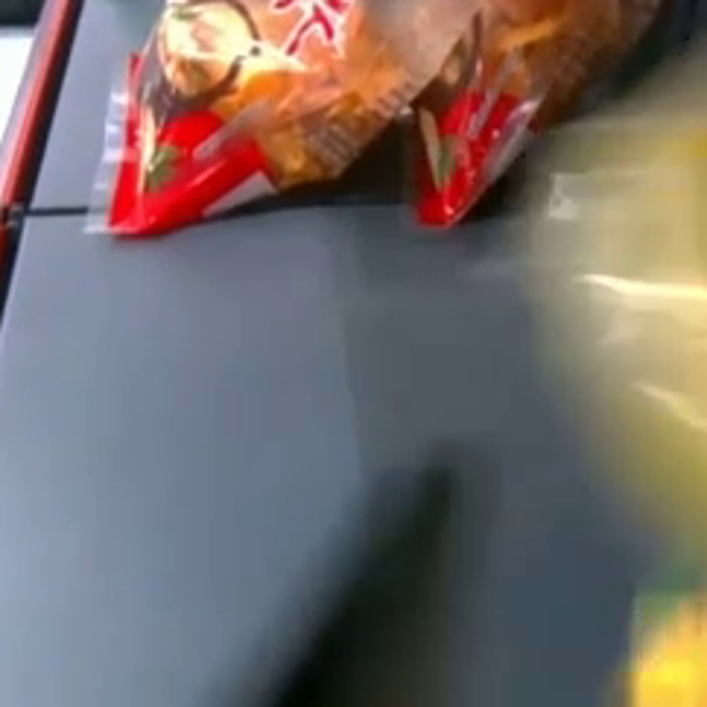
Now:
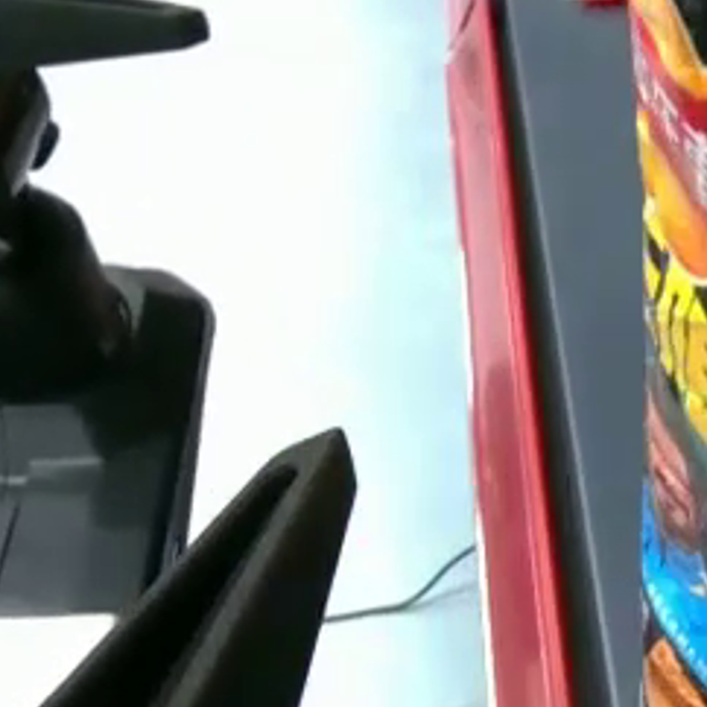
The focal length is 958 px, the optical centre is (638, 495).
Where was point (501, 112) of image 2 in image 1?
out of view
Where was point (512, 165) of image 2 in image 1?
out of view
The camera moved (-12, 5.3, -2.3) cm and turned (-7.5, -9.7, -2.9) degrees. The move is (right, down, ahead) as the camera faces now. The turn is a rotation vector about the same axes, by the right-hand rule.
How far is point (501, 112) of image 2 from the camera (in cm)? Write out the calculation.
Match in image 1: out of view, so can't triangulate
Depth by eye ≈ 38.5 cm
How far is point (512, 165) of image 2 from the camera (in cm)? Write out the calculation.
Match in image 1: out of view, so can't triangulate
Depth by eye ≈ 36.8 cm
